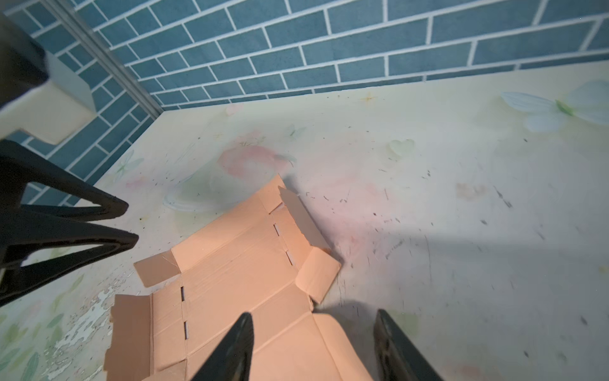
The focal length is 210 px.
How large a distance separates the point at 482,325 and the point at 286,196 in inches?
8.88

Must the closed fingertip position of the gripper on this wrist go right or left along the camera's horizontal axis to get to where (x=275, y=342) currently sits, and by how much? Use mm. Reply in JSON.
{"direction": "left", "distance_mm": 34}

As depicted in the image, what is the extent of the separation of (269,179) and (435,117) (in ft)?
0.89

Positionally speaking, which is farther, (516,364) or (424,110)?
(424,110)

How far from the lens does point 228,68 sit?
0.50 meters

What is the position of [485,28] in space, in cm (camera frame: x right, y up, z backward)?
(24.9, 22.9, -30.6)

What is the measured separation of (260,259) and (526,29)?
463mm

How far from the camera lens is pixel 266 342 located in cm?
22.1

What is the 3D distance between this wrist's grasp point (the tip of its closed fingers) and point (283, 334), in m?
0.15

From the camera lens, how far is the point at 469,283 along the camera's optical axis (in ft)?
0.65

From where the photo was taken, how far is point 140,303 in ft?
0.92

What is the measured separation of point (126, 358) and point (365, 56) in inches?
20.68

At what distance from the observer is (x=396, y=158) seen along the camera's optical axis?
301 mm

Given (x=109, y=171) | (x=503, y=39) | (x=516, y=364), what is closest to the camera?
(x=516, y=364)

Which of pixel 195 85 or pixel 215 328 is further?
pixel 195 85

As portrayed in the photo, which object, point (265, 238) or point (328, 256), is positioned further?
point (265, 238)

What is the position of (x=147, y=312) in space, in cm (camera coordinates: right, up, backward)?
(-21.2, -13.7, -27.7)

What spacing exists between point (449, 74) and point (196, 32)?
506 millimetres

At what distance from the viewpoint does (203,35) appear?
45.8cm

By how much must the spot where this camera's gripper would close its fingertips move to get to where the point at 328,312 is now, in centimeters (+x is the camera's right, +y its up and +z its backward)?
(2.0, -5.7, -12.5)

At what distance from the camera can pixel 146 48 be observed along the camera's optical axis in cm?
53.5

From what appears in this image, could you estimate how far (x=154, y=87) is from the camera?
25.31 inches

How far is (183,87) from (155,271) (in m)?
0.52

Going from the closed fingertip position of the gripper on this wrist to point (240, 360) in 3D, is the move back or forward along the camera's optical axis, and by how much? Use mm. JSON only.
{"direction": "back", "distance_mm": 17}

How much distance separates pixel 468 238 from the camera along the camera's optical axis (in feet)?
0.71

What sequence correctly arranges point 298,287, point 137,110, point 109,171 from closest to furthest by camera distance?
1. point 298,287
2. point 109,171
3. point 137,110

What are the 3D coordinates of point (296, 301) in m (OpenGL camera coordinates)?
(-0.015, -0.104, -0.235)
